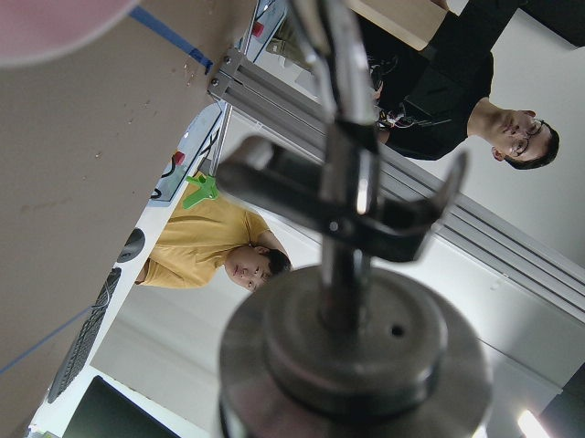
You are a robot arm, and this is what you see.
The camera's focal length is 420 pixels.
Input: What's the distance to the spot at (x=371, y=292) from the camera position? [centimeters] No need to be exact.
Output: I'd say 17 cm.
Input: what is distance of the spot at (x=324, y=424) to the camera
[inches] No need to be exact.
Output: About 6 in.
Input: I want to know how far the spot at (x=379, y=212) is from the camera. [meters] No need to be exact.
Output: It's 0.14 m away.
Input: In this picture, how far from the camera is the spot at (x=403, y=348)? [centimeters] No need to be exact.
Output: It's 15 cm away.
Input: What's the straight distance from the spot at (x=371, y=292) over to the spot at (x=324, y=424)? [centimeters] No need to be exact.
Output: roughly 5 cm
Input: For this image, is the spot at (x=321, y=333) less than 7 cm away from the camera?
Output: No.
